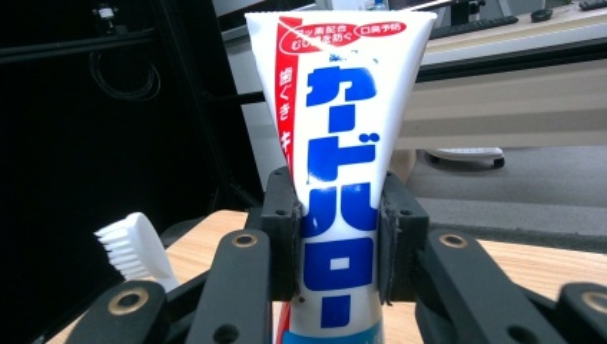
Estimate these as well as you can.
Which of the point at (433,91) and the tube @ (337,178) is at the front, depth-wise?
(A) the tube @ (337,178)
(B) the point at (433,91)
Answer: A
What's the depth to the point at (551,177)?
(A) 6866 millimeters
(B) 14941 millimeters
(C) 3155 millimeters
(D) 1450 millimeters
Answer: D
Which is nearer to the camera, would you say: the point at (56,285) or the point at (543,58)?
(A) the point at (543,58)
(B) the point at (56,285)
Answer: A
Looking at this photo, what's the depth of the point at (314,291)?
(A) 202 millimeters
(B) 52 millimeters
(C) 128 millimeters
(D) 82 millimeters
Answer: D
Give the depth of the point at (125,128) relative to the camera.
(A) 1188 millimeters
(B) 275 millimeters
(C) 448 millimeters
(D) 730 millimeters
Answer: A
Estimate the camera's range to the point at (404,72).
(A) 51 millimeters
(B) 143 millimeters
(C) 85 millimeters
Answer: C
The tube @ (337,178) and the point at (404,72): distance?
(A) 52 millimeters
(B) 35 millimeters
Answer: B
